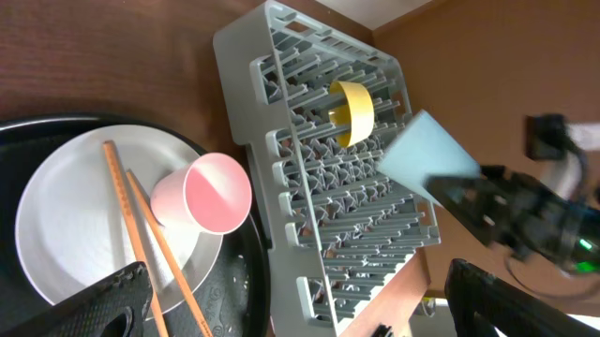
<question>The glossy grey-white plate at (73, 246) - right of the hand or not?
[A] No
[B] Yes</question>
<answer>[A]</answer>
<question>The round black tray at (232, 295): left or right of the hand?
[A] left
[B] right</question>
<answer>[A]</answer>
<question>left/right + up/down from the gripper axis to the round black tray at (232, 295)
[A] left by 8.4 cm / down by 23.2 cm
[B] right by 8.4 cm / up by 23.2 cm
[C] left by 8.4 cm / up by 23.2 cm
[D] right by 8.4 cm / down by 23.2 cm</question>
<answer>[A]</answer>
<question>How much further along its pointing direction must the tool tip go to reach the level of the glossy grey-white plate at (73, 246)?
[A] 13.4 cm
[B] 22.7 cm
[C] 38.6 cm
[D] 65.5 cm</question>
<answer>[A]</answer>
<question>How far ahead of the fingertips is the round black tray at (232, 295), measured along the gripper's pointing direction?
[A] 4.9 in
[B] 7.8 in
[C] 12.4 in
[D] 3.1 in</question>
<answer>[B]</answer>
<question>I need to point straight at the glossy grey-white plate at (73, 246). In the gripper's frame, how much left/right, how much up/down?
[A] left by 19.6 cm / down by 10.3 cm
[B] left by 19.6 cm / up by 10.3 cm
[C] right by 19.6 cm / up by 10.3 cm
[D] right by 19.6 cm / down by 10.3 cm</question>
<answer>[A]</answer>
